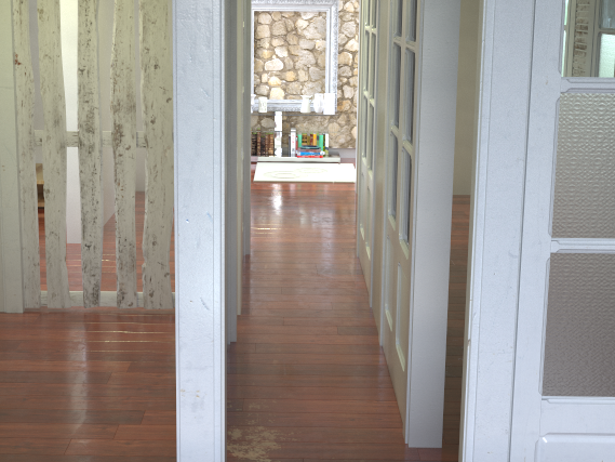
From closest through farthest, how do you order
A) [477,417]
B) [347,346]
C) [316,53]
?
[477,417]
[347,346]
[316,53]

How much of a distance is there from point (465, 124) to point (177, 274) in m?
6.67

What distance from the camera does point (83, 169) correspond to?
5406mm

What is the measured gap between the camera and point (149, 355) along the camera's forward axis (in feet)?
16.2

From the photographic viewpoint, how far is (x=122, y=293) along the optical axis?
5.58 m

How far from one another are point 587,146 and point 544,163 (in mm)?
124

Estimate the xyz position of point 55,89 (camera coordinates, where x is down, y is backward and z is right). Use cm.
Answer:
(-79, -530, -142)

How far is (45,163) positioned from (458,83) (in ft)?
15.1

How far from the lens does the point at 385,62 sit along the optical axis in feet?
16.5

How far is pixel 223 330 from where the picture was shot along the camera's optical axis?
8.71ft

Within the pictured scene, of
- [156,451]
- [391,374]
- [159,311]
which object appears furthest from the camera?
[159,311]

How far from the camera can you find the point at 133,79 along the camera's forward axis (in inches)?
208

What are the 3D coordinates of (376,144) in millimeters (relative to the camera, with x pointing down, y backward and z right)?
(-500, -5510, 398)

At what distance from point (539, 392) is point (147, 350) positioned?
2760mm

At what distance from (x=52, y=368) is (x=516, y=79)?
3.10 metres

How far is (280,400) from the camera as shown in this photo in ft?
14.6

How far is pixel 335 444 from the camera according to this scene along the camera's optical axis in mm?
4033

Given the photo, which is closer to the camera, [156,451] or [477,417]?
[477,417]

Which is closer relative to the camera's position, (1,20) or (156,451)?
(156,451)

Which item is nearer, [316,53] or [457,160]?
[457,160]

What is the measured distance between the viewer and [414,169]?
149 inches

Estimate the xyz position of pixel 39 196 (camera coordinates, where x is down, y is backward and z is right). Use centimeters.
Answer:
(-31, -841, -238)

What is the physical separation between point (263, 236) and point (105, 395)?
3.10 m
